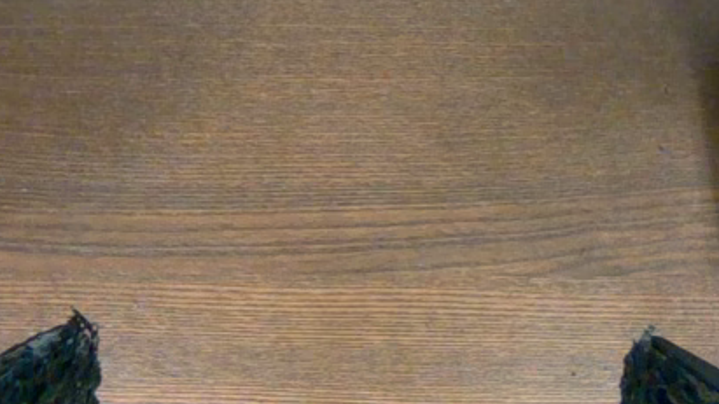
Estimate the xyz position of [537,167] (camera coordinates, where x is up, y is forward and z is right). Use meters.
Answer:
(0.017, 0.273, 0.087)

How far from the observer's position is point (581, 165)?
27.3cm

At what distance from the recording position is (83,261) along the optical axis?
10.72 inches

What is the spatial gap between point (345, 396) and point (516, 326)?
0.273ft

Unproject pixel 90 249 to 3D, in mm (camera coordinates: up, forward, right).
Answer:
(-22, 273, -127)

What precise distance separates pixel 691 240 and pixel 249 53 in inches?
9.23

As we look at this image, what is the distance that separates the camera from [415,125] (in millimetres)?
279

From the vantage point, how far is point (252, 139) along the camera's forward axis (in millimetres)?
280

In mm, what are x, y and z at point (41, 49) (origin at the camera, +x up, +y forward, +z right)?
(79, 292, -165)

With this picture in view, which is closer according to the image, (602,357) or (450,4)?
(602,357)

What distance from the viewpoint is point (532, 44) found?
284 mm

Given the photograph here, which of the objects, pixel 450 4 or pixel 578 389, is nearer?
pixel 578 389

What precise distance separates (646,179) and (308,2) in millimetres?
191

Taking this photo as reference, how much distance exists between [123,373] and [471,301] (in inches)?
6.33

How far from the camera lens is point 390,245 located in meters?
0.269

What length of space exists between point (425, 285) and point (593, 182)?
0.313 ft

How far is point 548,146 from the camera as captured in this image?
0.901 feet

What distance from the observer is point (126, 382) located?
26.2cm

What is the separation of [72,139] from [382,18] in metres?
0.167

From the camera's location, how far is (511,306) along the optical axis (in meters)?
0.262

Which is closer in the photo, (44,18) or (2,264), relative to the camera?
(2,264)
